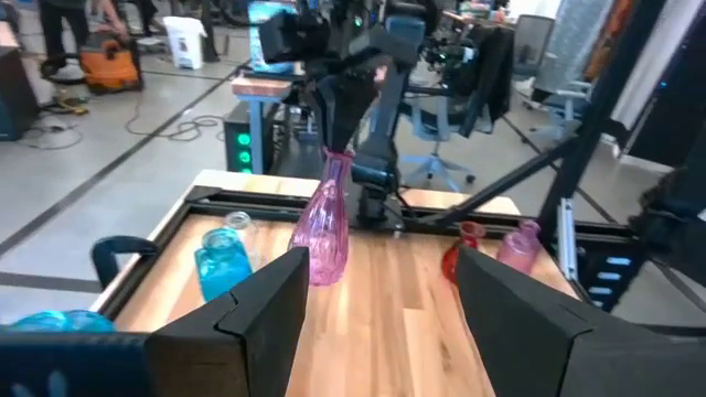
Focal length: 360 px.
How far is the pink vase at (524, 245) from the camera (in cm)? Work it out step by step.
Physical size ≈ 5.5 cm
Endpoints: (506, 236), (538, 252)
Apparent size = √((538 − 506)² + (252 − 236)²) = 36 px
Depth = focal length × physical size ÷ apparent size = 360 × 5.5 ÷ 36 = 55.0 cm
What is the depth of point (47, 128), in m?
2.952
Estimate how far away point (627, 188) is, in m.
3.035
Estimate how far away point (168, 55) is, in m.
5.118
